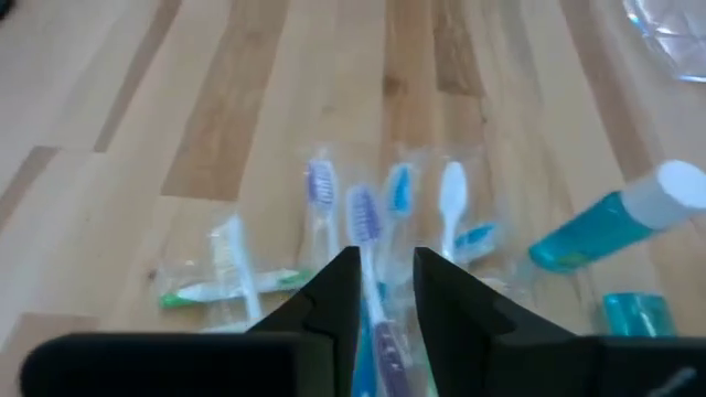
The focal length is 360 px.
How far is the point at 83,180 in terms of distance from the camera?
0.712 feet

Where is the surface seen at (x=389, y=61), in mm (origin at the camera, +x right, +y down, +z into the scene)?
(30, -114, 294)

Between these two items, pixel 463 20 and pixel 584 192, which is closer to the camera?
pixel 584 192

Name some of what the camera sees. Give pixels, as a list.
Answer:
- purple-bristled toothbrush [370, 275]

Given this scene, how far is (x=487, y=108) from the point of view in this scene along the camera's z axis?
27.7 cm

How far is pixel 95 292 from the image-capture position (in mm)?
186

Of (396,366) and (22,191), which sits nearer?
(396,366)

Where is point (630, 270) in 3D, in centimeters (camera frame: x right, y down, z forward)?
(17.1, 4.4, 21.8)

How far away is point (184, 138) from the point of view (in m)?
0.24

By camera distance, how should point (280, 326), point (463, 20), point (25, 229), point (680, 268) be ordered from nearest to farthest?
point (280, 326) < point (25, 229) < point (680, 268) < point (463, 20)

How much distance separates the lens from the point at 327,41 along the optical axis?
0.30 meters

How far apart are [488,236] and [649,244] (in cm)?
12.7

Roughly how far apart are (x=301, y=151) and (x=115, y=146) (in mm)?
121

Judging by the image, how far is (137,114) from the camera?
24.5 centimetres

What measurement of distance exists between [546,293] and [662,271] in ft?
0.27

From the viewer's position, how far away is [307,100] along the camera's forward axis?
26.5cm

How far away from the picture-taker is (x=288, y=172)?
0.23 metres
